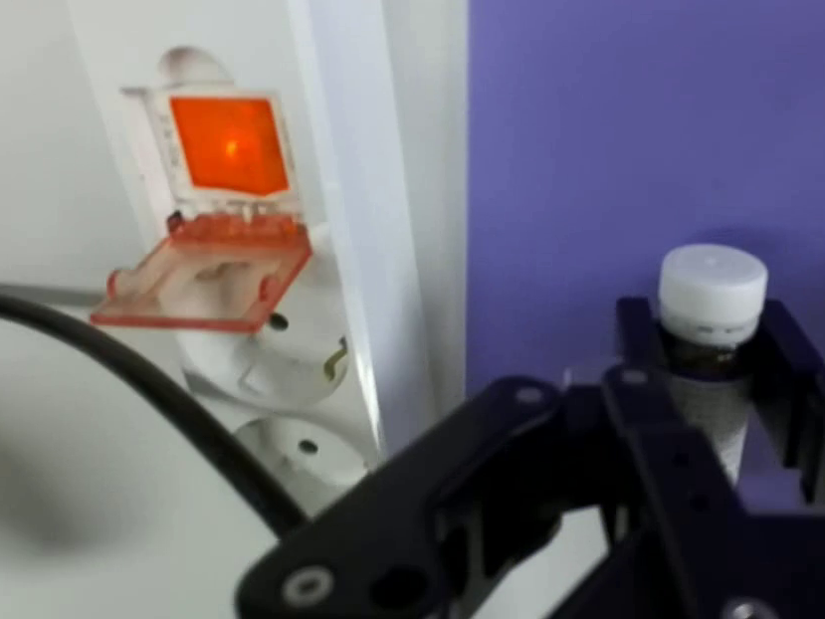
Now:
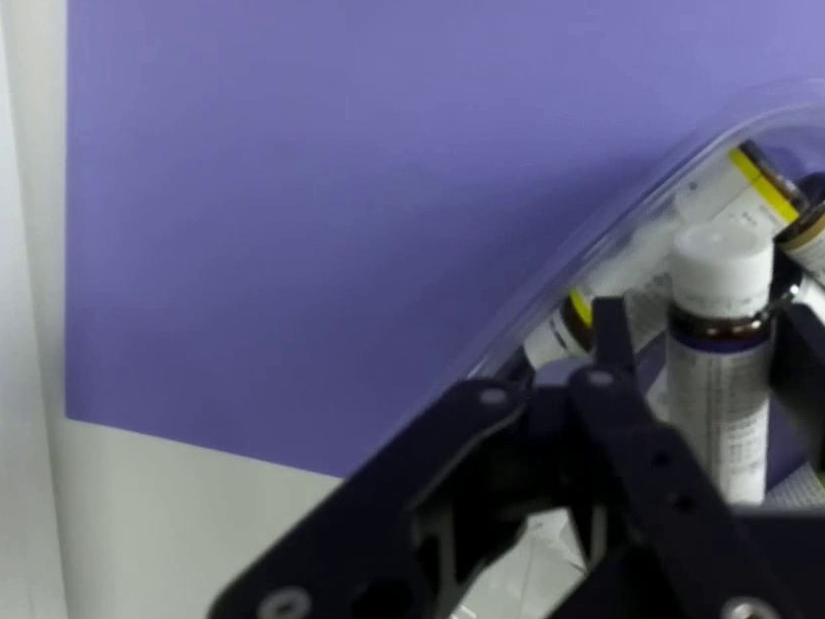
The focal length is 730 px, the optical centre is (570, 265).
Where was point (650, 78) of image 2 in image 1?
out of view
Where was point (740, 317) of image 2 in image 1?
moved
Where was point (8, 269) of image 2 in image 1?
[416, 347]
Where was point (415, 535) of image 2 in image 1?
on the gripper
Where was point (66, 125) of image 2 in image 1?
[466, 187]
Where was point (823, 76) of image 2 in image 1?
out of view
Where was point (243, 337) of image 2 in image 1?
hidden
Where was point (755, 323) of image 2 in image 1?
moved
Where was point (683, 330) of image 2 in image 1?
moved
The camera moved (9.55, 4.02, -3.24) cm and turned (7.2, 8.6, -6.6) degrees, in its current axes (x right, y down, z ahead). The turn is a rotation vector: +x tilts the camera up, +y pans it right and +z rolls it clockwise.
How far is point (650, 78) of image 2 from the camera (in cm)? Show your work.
In image 1: out of view, so can't triangulate
Estimated depth: about 20.5 cm
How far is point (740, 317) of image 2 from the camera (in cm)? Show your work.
In image 1: it moved, so can't triangulate
Estimated depth: about 15.6 cm
